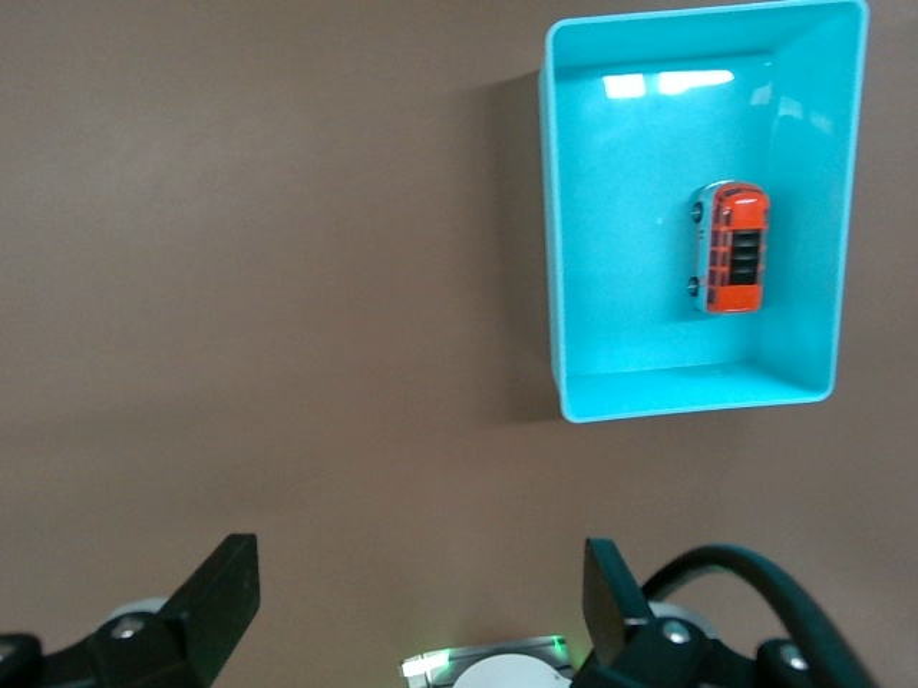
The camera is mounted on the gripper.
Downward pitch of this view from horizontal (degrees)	76°
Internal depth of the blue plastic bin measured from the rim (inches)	3.9 in
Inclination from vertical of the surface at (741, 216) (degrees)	84°
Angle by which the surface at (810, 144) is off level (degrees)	86°
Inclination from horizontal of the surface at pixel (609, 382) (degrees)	84°
